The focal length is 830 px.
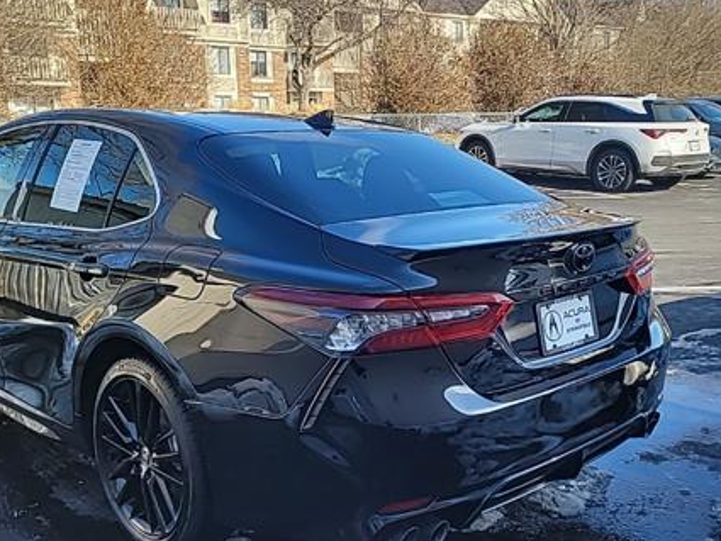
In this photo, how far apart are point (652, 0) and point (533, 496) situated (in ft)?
108

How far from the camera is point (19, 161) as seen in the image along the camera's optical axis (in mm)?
3836

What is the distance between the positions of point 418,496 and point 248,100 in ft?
142

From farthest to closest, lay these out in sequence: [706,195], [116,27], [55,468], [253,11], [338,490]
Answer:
[253,11], [116,27], [706,195], [55,468], [338,490]

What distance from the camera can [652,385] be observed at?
10.2 ft

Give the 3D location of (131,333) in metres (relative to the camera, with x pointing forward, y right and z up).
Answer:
(2.87, -0.79, -0.22)

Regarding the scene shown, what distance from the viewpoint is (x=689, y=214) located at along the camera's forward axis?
43.0ft

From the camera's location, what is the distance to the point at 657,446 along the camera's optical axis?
159 inches

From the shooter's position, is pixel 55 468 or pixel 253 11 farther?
pixel 253 11

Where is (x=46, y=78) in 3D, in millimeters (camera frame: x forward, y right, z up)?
(16830, -6313, 3852)

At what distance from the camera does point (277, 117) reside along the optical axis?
12.4 feet

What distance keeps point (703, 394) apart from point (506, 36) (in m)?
23.9

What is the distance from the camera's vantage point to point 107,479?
3207 millimetres

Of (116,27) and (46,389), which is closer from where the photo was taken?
(46,389)

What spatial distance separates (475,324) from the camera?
7.96 ft

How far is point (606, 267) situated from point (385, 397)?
1024mm

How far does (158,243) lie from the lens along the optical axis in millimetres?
2881

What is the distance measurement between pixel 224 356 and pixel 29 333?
1.30m

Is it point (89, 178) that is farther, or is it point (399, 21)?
point (399, 21)

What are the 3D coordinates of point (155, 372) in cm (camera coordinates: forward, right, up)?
(284, -70, -35)

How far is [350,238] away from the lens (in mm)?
2581

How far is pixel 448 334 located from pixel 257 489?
78 cm

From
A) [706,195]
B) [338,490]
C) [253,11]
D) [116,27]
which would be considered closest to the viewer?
[338,490]
